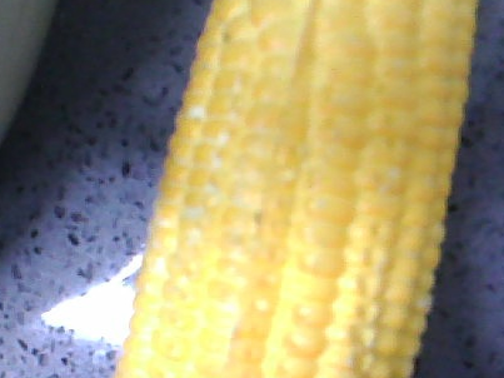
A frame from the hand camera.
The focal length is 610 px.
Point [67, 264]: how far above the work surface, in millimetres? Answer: 0 mm
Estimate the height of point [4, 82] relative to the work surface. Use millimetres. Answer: 29 mm
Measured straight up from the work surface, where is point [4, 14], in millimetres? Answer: 34 mm
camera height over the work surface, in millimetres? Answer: 134 mm
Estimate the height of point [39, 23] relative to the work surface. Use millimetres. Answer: 28 mm
